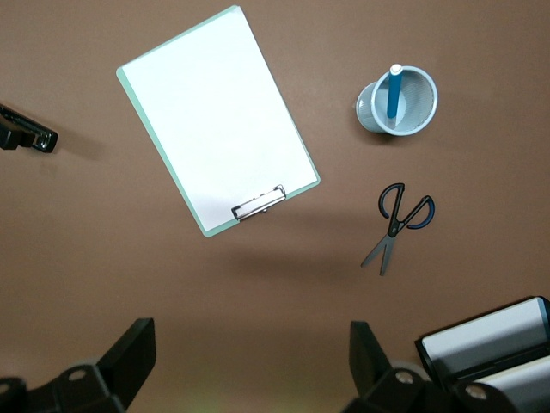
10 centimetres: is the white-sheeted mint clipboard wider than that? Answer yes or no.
yes
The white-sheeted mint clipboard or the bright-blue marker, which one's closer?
the bright-blue marker
